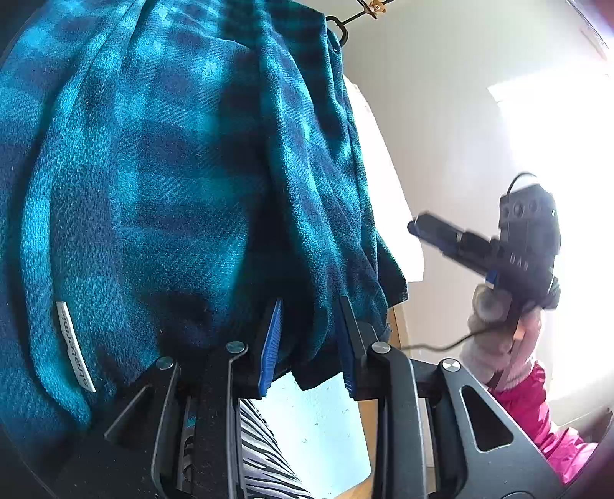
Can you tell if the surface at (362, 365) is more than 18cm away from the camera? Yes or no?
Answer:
no
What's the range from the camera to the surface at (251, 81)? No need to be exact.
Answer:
14cm
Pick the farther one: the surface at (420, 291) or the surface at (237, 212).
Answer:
the surface at (420, 291)
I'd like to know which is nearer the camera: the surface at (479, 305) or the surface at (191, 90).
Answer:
the surface at (191, 90)
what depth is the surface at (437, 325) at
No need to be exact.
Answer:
99cm
